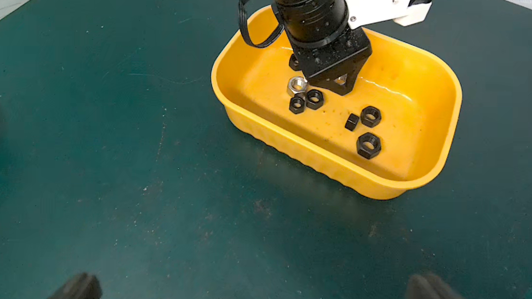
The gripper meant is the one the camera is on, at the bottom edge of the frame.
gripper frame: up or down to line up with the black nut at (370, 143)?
The gripper should go down.
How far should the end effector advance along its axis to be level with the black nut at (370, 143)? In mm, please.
Around 256 millimetres forward.
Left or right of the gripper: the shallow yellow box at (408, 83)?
That's right.
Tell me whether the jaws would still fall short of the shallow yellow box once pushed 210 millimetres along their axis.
yes
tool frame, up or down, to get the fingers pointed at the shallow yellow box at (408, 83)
Move down.
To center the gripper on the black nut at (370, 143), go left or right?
Going by the photo, right.
